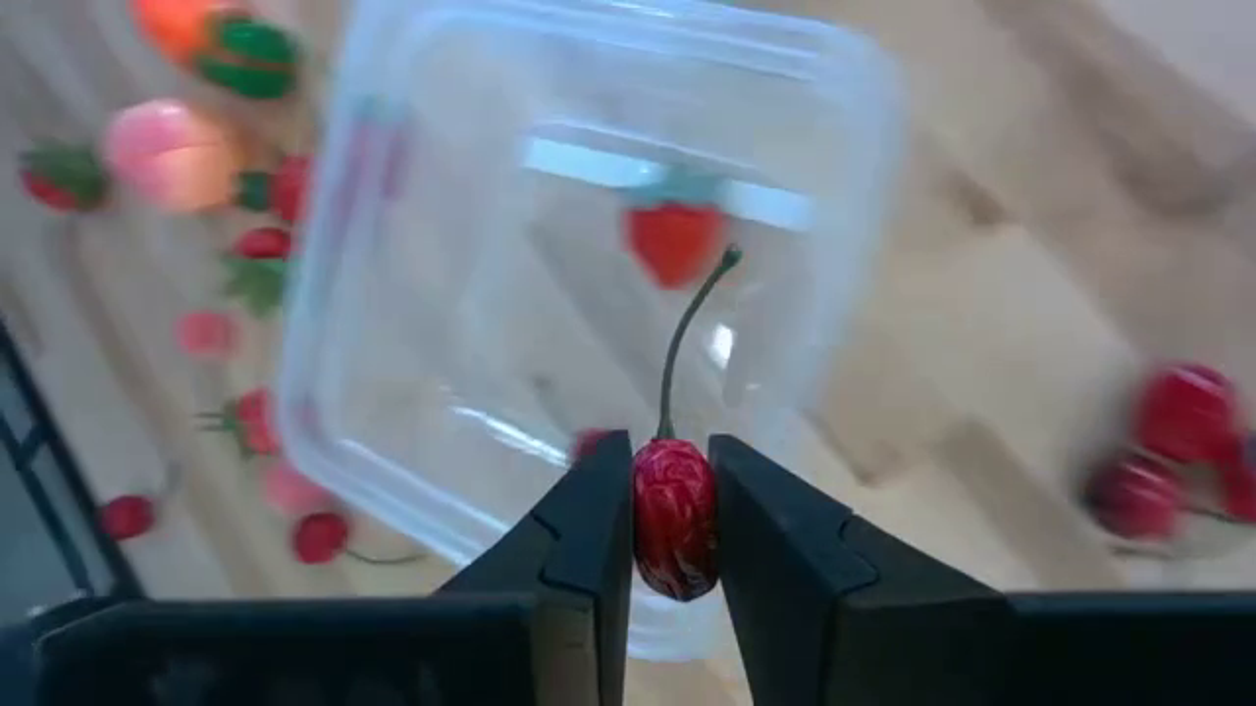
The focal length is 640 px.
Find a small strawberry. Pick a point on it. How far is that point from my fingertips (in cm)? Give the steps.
Where the fingertips would meet: at (689, 463), depth: about 10.9 cm
Small strawberry: at (676, 240), depth: about 22.0 cm
Ahead = object depth - fingertip depth = 22.0 - 10.9 = 11.1 cm
Right of the fingertips: about 0.6 cm
Down from the fingertips: about -5.8 cm
Distance = sqrt(ahead^2 + right^2 + down^2) = sqrt(11.1^2 + 0.6^2 + (-5.8)^2) = 12.5 cm
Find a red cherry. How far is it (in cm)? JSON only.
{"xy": [674, 514], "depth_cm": 9.0}
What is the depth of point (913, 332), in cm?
20.9
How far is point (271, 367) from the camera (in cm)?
32.0
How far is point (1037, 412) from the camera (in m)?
0.197
